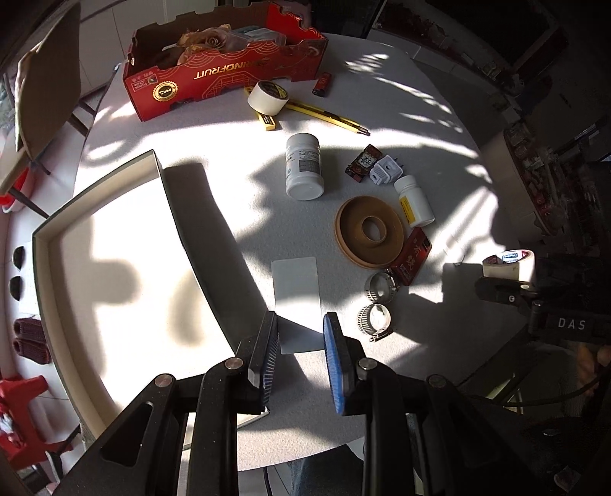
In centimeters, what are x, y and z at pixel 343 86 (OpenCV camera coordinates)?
(7.6, -30.3, 32.2)

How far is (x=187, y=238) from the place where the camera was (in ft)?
0.725

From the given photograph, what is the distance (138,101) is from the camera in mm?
202

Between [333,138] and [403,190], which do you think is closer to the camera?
[403,190]

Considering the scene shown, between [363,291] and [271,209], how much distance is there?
0.132m

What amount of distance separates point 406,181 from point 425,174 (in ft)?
0.286

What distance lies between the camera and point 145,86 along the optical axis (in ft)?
0.610

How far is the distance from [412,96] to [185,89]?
428 mm

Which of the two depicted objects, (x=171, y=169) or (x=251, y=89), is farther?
(x=251, y=89)

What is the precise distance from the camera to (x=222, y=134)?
10.10 inches

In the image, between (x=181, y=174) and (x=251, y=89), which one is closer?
(x=181, y=174)

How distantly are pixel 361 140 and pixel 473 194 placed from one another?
9.27 inches

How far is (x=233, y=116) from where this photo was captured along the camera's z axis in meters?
0.266

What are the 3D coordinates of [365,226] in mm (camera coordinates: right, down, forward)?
(75, -39, 259)

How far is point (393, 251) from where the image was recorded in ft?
0.823

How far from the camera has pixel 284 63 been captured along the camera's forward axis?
258 millimetres

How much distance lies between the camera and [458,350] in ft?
0.830

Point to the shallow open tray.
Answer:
[42,237]
